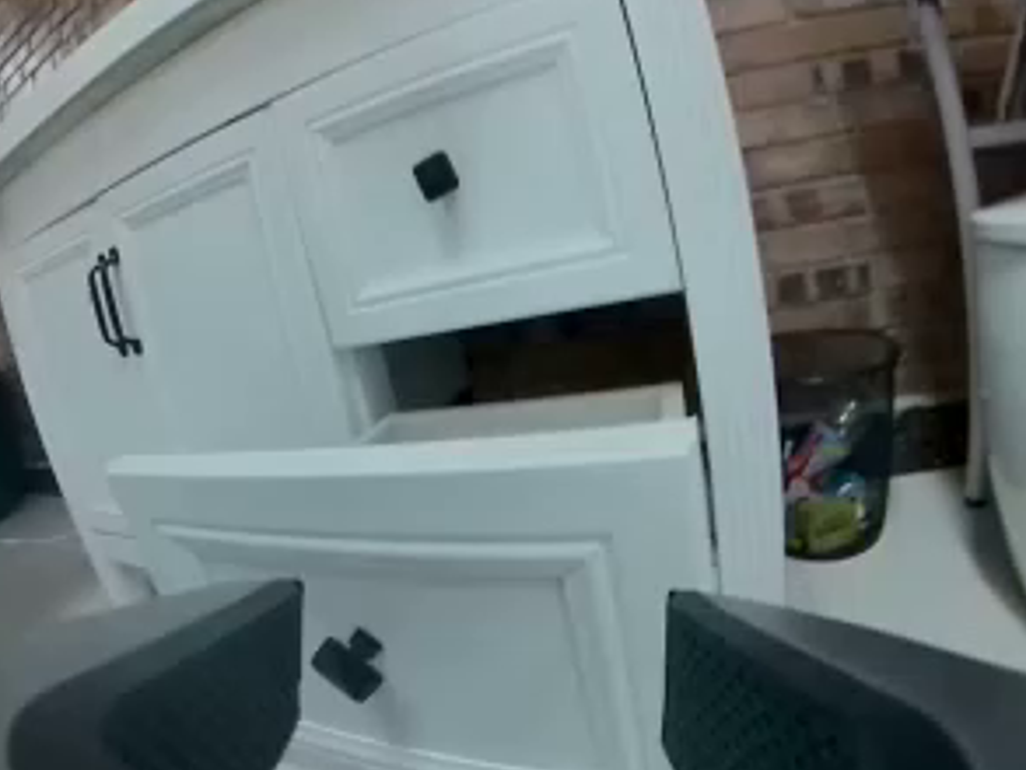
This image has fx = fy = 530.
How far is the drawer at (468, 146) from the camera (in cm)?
38.4
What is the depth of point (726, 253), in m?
0.318
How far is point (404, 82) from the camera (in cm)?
36.6
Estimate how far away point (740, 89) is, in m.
0.662
